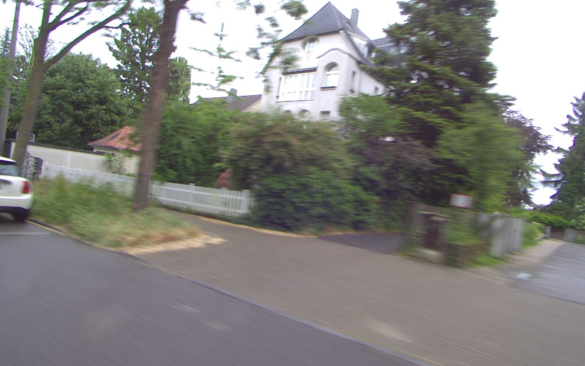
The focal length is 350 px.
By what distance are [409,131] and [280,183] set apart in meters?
8.91

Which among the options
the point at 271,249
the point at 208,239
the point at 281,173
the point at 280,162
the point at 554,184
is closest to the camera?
the point at 271,249

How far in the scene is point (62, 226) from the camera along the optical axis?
8.15 metres

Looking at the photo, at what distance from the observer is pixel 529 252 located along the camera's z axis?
14589mm

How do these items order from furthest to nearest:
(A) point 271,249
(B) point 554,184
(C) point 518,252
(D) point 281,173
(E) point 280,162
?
(B) point 554,184 > (C) point 518,252 > (E) point 280,162 > (D) point 281,173 > (A) point 271,249

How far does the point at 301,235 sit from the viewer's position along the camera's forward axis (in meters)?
10.1

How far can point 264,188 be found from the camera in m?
10.5

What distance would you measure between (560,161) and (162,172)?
4382 cm

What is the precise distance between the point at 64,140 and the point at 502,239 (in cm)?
3590

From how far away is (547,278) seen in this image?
8.70 meters

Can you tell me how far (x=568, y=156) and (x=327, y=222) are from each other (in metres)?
41.3

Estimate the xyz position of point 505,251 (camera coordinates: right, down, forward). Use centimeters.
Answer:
(719, 223, 1125)

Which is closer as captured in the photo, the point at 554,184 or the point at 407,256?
the point at 407,256

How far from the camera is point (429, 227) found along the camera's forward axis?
8.27 meters

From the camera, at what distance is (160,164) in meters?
14.2

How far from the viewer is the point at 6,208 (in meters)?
7.91

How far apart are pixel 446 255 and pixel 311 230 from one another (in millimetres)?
3806

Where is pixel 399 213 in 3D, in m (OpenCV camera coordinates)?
(4.78, 1.28, 15.18)

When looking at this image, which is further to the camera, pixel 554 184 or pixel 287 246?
pixel 554 184

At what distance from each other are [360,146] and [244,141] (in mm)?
4610

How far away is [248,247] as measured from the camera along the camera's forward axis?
25.5 feet

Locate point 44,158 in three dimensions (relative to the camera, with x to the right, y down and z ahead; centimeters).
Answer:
(-1507, -143, 2195)

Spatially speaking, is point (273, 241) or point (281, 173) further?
point (281, 173)
